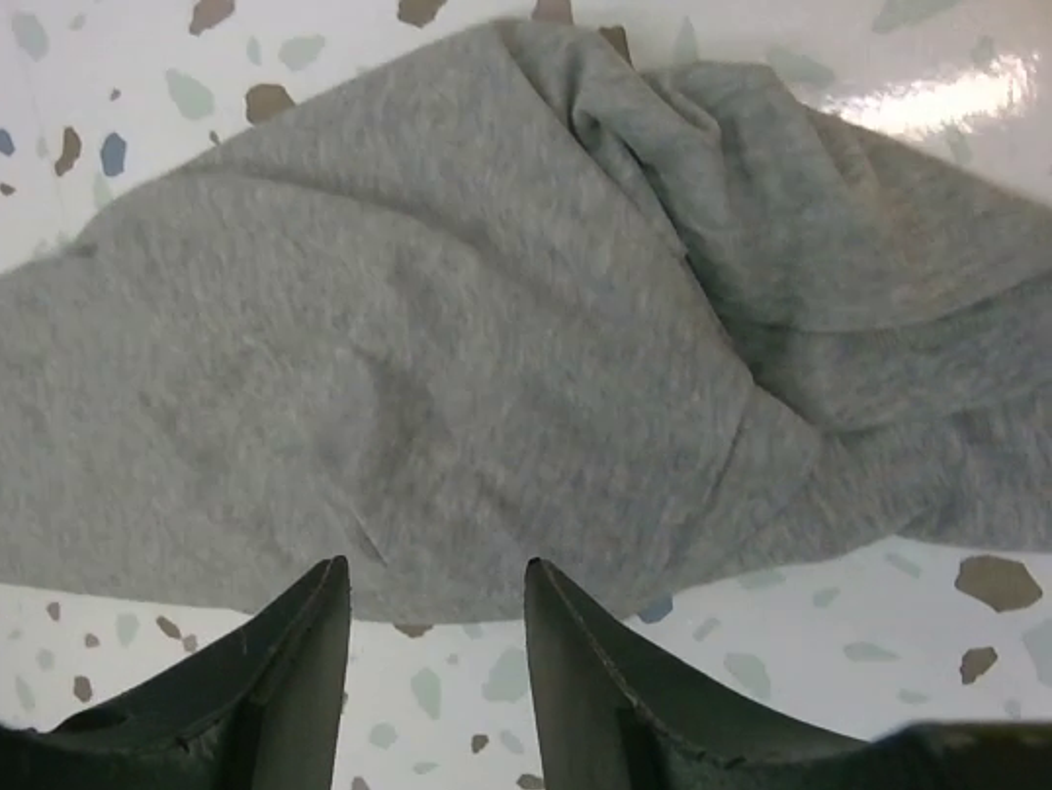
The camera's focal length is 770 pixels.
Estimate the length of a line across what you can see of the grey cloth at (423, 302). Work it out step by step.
Real span ≈ 17.6 cm
Endpoints: (419, 51), (430, 620)
Span in the image = √((430 − 419)² + (620 − 51)²) = 569 px
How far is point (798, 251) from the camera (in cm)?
19.8
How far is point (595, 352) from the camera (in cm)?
20.4
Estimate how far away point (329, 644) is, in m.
0.12
